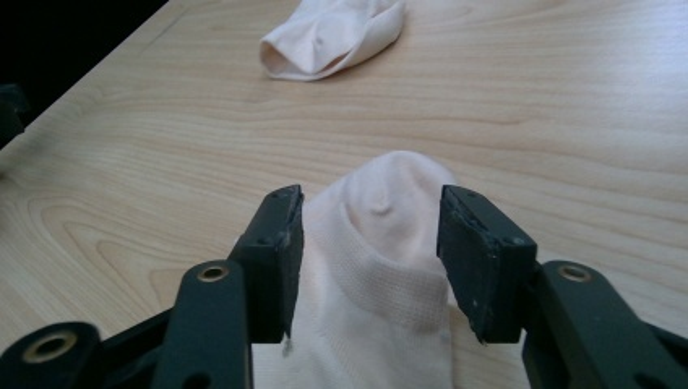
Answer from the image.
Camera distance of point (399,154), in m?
0.145 meters
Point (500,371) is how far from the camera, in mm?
105 millimeters
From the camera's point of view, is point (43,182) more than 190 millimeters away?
yep
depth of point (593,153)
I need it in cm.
13.6 centimeters
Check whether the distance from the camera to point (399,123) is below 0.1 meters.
nope
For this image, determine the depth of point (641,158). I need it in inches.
5.1 inches
